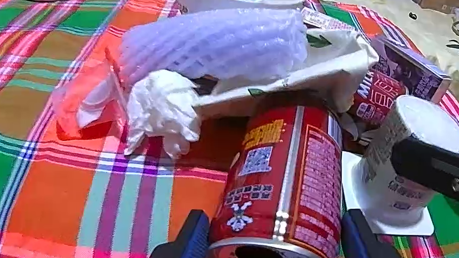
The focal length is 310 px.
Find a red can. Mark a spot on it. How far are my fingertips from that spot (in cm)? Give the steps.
Where the fingertips would meet: pixel (273, 218), depth ≈ 13.1 cm
Red can: pixel (276, 222), depth ≈ 9.8 cm
Ahead = object depth − fingertip depth = 9.8 − 13.1 = -3.3 cm
Right of the fingertips ≈ 0.1 cm
Down from the fingertips ≈ -0.8 cm
Straight-line distance = √(ahead² + right² + down²) = √((-3.3)² + 0.1² + (-0.8)²) = 3.4 cm
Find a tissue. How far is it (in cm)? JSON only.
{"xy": [161, 101], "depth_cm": 14.4}
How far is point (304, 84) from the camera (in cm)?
14.3
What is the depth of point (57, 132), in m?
0.150
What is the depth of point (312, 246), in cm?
9.7
